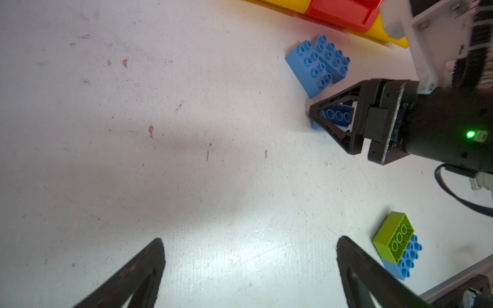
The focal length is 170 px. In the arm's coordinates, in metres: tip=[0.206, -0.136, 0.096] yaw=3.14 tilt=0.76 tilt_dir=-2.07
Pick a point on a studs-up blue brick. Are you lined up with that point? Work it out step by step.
Studs-up blue brick: at (307, 66)
Spot straight below the gripper: (212, 220)
Error right in the image ≈ 0.112 m
Error up in the image ≈ 0.174 m
Image right, in the arm's axes = (cos(yaw), sin(yaw)) = (cos(3.14), sin(3.14)) = (-1.000, 0.002)
Image up, in the arm's axes = (-sin(yaw), cos(yaw)) = (-0.002, -1.000)
Move = error right * image right + error up * image up = 0.112 * (-1.000, 0.002) + 0.174 * (-0.002, -1.000) = (-0.112, -0.174) m
New position = tip + move = (0.206, -0.136) + (-0.112, -0.174) = (0.094, -0.310) m
Length of the move = sqrt((-0.112)^2 + (-0.174)^2) = 0.207 m
Lined up (within 0.02 m)? 0.207 >= 0.02, so no
